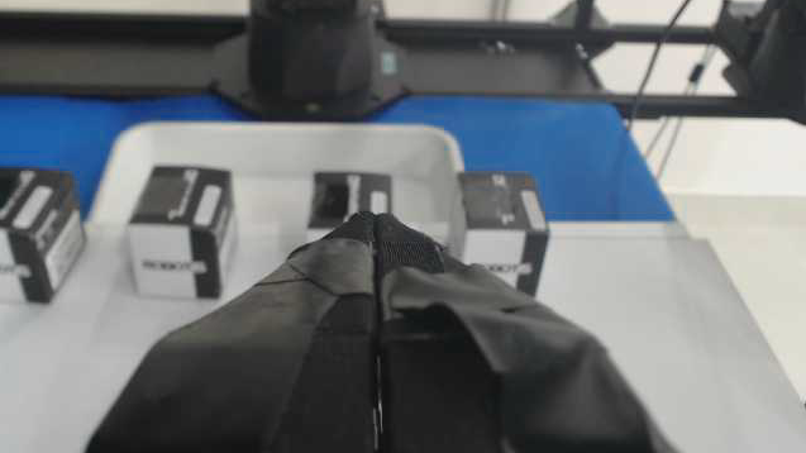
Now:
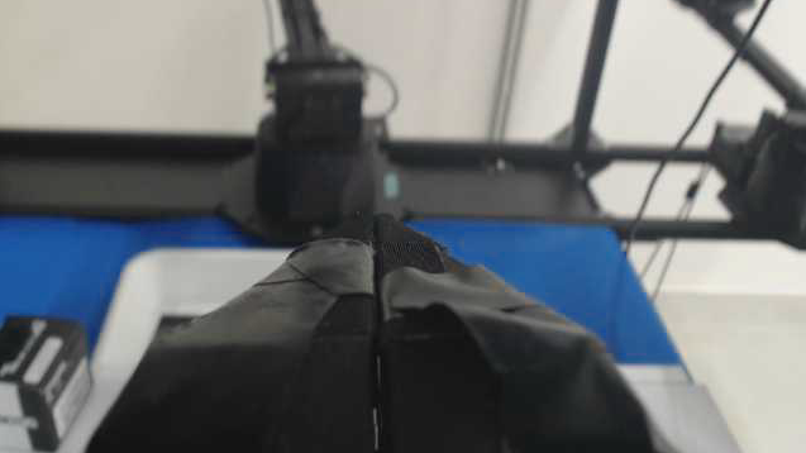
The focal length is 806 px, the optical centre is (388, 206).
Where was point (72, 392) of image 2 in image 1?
[64, 244]
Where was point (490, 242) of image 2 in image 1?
[489, 118]
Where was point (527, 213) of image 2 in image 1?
[527, 91]
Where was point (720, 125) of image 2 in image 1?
[726, 2]
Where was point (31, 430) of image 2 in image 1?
[22, 279]
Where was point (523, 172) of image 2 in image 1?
[523, 53]
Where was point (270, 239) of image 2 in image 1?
[264, 115]
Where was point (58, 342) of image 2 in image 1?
[48, 190]
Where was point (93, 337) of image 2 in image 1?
[86, 207]
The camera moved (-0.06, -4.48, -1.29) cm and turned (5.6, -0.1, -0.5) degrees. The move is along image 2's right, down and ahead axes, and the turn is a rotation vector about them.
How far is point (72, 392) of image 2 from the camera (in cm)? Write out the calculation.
Same point in image 1: (64, 244)
Lens distortion: small
With the camera's turn undone = (64, 244) rotated by (-5.6, 0.1, 0.5) degrees = (62, 321)
Parallax in y = 321 - 392 = -71 px
Pixels from centre = 321 - 206 = 115 px
Depth = (focal length * move down - pixels from centre * move ahead) / parallax = (806 * (-4.48) - 115 * (-1.29)) / (-71) = (-3610.88 - (-148.35)) / (-71) = -3462.53 / (-71) = 48.8 cm
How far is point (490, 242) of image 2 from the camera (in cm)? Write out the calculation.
Same point in image 1: (489, 118)
Lens distortion: small
With the camera's turn undone = (489, 118) rotated by (-5.6, 0.1, 0.5) degrees = (490, 198)
Parallax in y = 198 - 242 = -44 px
Pixels from centre = 198 - 206 = -8 px
Depth = (focal length * move down - pixels from centre * move ahead) / parallax = (806 * (-4.48) - (-8) * (-1.29)) / (-44) = (-3610.88 - 10.32) / (-44) = -3621.2 / (-44) = 82.3 cm
